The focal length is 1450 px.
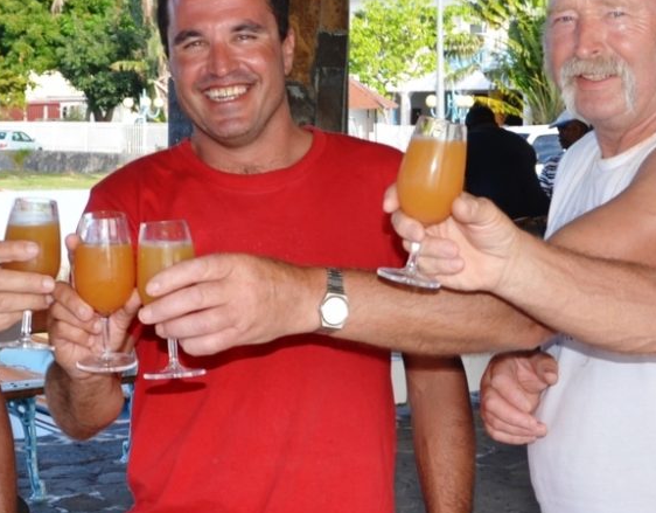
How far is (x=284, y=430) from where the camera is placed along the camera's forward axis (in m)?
2.89

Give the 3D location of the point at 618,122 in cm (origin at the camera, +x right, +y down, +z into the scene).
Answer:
(59, -27, 293)

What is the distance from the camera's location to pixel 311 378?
293 cm

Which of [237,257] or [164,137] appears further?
[164,137]

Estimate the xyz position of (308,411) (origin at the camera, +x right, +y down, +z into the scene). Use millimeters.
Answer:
(-39, 312, 2907)

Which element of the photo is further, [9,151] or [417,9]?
[417,9]

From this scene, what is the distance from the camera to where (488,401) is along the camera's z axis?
116 inches

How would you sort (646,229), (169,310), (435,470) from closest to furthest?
(169,310) → (646,229) → (435,470)

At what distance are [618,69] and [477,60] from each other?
49145 mm

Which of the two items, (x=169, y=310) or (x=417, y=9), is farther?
(x=417, y=9)

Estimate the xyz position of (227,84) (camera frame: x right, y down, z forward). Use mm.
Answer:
(-211, -359, 3044)

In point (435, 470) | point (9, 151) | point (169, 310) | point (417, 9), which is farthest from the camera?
point (417, 9)

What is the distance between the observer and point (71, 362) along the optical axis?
2878 mm

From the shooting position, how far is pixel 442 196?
93.1 inches

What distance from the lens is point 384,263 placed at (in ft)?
10.00

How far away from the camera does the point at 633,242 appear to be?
2604 mm

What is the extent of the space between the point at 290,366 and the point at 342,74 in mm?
4290

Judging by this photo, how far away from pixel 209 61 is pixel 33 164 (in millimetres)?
35850

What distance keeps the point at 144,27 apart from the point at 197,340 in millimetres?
46831

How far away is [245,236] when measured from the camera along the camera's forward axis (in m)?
3.00

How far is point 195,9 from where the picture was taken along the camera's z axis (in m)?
3.12

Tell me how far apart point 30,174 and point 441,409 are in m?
35.6
